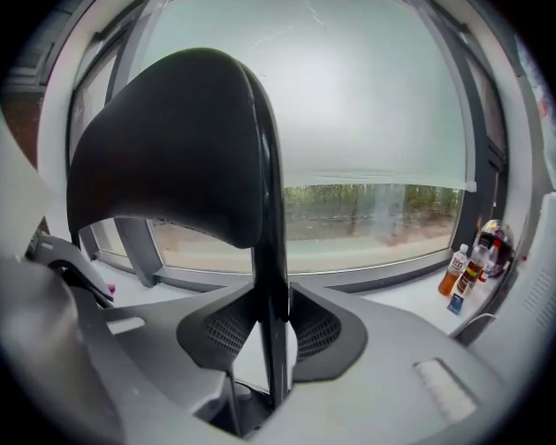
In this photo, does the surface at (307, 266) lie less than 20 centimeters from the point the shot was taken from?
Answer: no
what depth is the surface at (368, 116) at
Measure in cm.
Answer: about 27.8 centimeters
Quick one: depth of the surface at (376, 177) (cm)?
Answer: about 33.7 centimeters
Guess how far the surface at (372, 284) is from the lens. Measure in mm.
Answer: about 391 millimeters
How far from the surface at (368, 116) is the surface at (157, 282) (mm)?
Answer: about 996 millimeters
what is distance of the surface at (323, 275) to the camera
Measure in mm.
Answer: about 439 millimeters
